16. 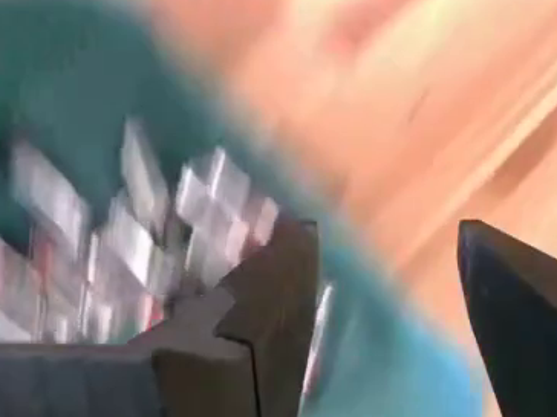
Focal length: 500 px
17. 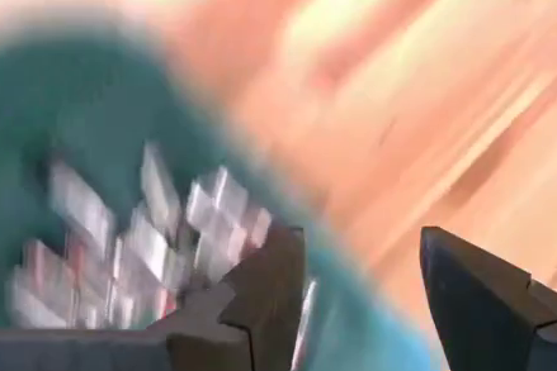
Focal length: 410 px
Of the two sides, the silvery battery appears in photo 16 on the left.
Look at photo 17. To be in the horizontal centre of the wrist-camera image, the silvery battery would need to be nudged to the right.
